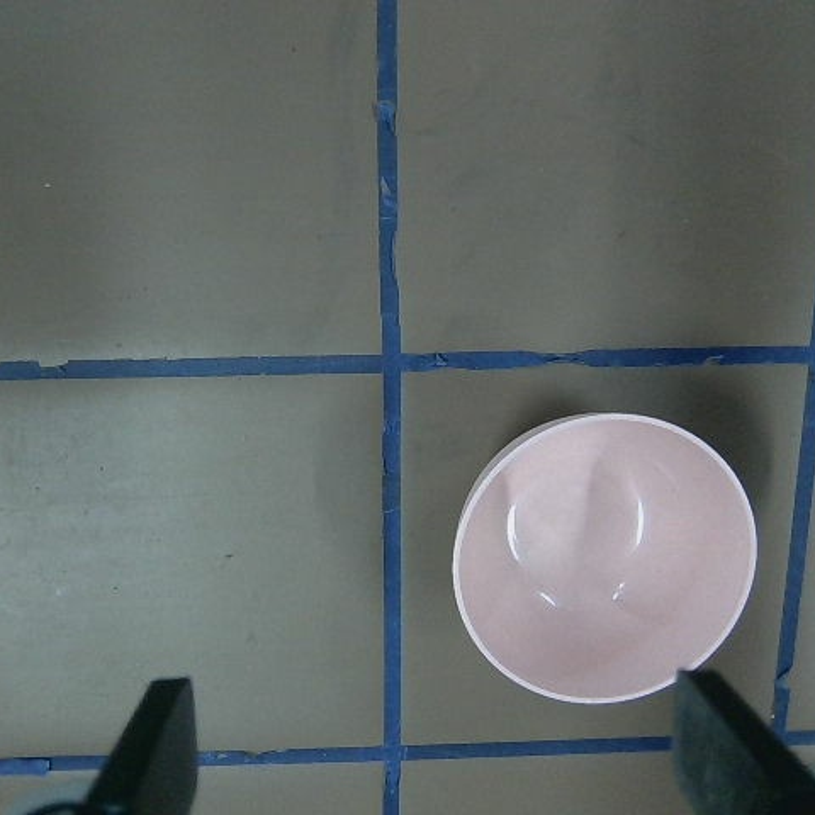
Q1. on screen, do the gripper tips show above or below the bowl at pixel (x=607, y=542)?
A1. below

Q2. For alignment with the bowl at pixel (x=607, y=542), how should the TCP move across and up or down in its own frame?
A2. 12.1cm to the right; 4.4cm down

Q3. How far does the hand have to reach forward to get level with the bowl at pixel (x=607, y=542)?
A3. 28.0cm

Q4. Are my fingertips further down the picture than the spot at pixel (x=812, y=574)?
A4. yes

